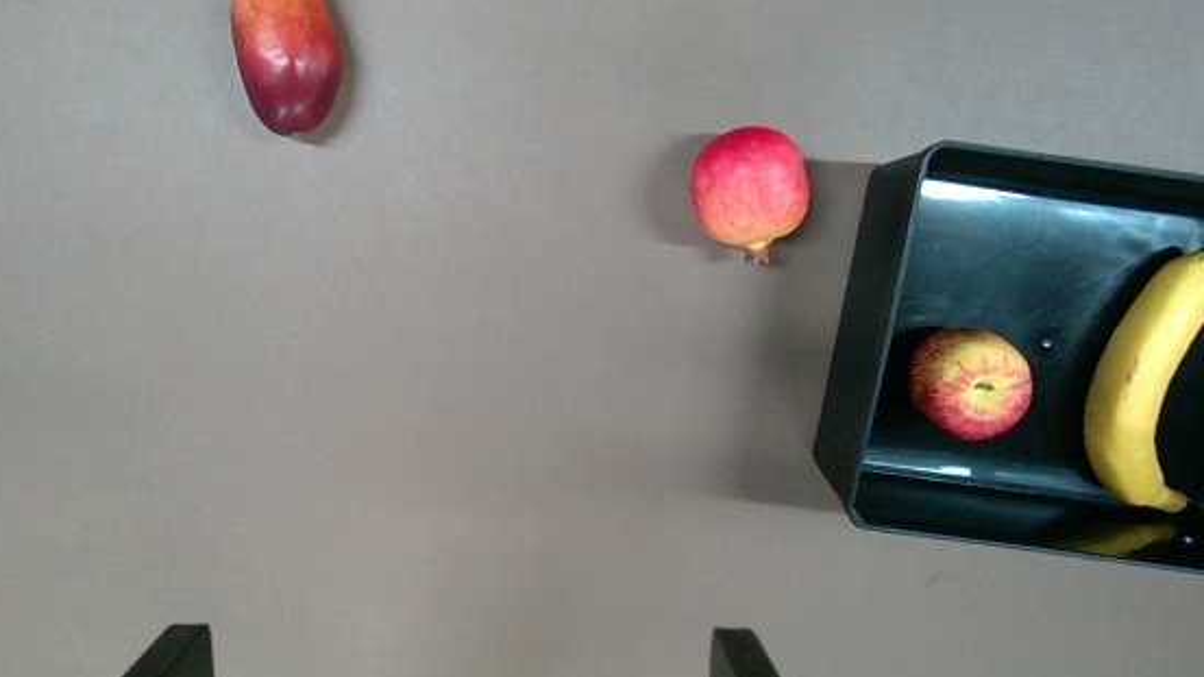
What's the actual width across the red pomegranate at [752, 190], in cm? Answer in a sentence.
Side to side, the width of the red pomegranate at [752, 190] is about 7.9 centimeters.
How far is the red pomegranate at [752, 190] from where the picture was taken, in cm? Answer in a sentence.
The red pomegranate at [752, 190] appears at a camera distance of 52.2 centimeters.
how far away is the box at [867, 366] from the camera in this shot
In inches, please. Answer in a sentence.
The camera is separated from the box at [867, 366] by 20.9 inches.
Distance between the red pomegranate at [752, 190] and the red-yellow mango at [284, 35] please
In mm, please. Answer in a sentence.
The segment joining the red pomegranate at [752, 190] and the red-yellow mango at [284, 35] has a length of 309 millimeters.
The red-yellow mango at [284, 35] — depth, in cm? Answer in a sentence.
In camera coordinates, the red-yellow mango at [284, 35] has a depth of 53.0 centimeters.
